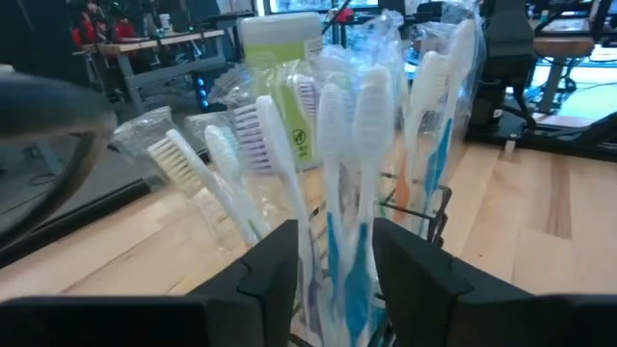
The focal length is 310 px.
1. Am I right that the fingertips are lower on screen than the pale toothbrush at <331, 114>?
Yes.
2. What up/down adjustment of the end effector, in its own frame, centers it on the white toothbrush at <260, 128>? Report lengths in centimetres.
It's 3.2 cm up in the gripper's frame.
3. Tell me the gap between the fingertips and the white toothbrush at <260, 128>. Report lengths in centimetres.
That's about 4.7 cm.
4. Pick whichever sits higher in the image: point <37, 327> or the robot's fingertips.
The robot's fingertips are higher in the image.
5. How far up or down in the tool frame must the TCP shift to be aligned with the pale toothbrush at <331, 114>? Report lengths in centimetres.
You'd move 3.7 cm up.
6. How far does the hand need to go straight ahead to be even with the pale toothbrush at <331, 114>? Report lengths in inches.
I'd say 0.9 in.
